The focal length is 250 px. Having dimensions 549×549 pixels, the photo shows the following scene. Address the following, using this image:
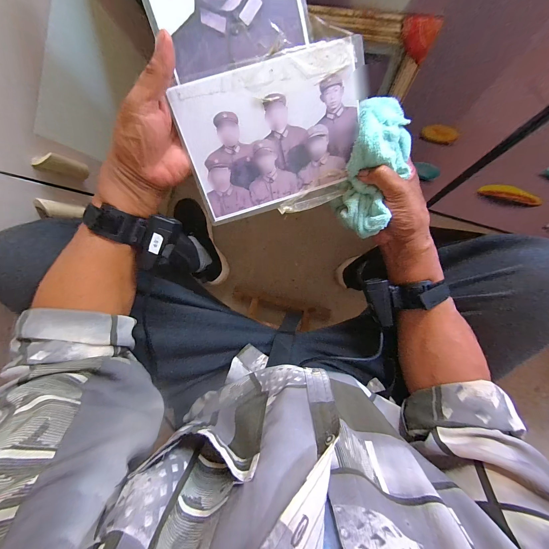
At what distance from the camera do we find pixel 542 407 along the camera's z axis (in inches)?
35.25

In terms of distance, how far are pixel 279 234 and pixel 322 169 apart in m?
0.56

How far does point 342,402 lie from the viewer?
0.30m

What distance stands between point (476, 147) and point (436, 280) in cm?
47.7

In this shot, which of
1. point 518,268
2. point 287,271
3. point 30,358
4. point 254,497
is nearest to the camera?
point 254,497

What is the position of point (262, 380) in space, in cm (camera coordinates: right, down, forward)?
(-1.7, 14.9, 35.1)

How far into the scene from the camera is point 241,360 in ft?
1.33

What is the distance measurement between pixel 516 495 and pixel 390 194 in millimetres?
328

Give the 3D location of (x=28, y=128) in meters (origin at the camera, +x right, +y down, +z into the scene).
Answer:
(-0.361, -0.214, 0.368)

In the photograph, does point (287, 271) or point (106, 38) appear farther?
point (287, 271)

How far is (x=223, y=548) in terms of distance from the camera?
162 millimetres

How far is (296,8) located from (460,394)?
47.5 centimetres

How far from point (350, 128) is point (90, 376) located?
415mm

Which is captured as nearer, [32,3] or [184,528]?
[184,528]

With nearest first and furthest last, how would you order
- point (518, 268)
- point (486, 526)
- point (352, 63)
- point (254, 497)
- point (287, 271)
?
point (254, 497)
point (486, 526)
point (352, 63)
point (518, 268)
point (287, 271)

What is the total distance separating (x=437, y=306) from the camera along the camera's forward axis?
13.03 inches

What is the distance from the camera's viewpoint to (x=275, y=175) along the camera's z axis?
32.2 centimetres

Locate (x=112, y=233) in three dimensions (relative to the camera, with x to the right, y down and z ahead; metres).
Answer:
(-0.186, -0.047, 0.288)

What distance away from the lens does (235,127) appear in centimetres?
29.1

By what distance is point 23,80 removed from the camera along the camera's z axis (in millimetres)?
347

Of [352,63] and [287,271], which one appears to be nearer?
[352,63]

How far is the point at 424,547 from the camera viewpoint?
0.19m

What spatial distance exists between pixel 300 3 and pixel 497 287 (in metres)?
0.42
